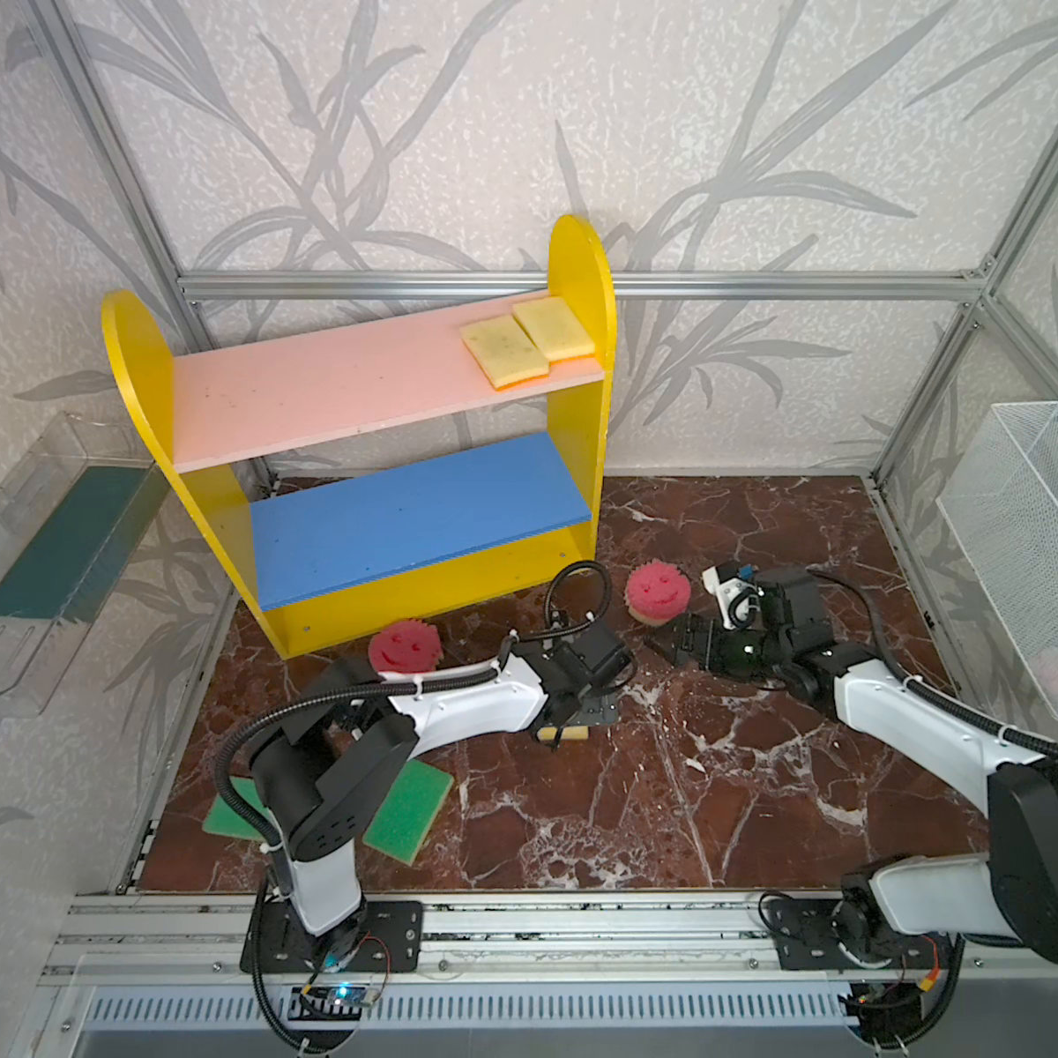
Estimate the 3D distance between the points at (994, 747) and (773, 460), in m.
0.854
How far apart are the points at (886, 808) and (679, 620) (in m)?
0.387
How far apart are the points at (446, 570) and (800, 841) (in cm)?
59.2
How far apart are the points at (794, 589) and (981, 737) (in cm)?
22.9
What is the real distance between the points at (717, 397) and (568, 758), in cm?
67.2
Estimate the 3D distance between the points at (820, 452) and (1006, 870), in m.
0.915
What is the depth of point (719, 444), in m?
1.244
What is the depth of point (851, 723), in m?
0.623
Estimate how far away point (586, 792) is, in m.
0.866
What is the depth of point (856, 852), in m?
0.819
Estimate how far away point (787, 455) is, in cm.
126.7
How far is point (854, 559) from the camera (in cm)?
111.4
